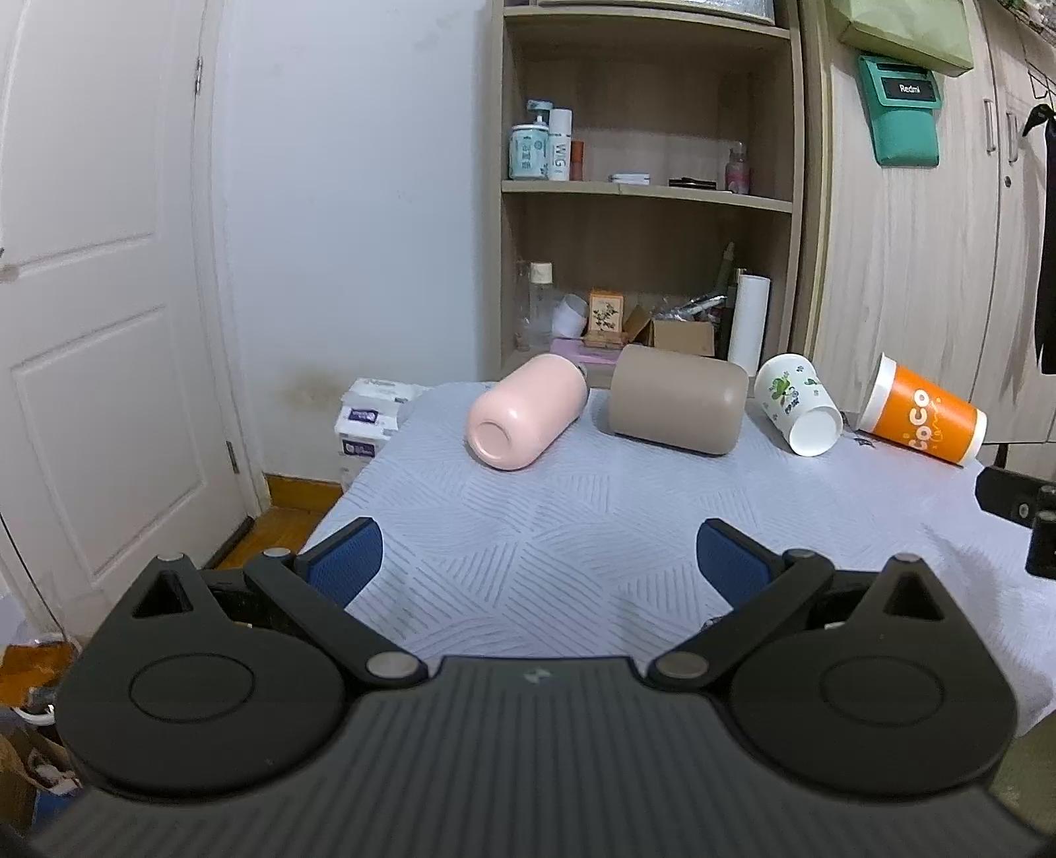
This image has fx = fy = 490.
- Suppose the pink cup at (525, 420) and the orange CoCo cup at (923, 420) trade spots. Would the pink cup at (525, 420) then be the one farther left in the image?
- No
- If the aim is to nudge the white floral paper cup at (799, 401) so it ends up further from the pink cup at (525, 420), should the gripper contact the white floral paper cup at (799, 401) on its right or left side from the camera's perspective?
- Left
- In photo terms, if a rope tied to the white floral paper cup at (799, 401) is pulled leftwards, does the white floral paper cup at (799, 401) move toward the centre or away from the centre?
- Toward the centre
